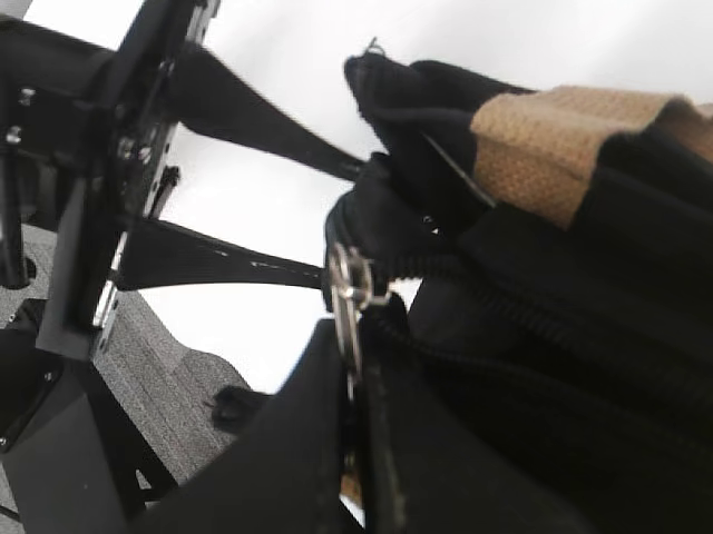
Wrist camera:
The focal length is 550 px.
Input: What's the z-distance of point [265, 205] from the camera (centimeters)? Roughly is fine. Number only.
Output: 41
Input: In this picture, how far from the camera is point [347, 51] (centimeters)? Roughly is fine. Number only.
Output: 38
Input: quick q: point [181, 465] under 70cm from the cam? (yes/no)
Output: no
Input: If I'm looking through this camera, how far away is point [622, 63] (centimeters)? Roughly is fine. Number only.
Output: 30
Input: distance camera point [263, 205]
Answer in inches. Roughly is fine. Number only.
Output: 16
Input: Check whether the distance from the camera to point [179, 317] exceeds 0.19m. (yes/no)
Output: yes
